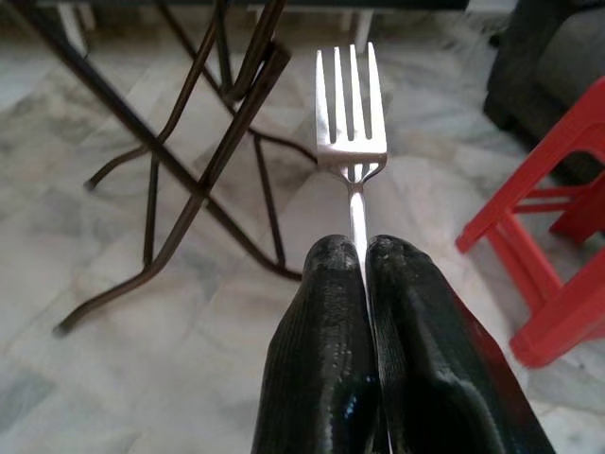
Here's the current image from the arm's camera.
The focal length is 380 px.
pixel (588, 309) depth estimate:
64.3 cm.
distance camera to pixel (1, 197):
97.2 cm.
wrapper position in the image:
Wrapper not found.
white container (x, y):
No white container in view.
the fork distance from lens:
12.5 cm.
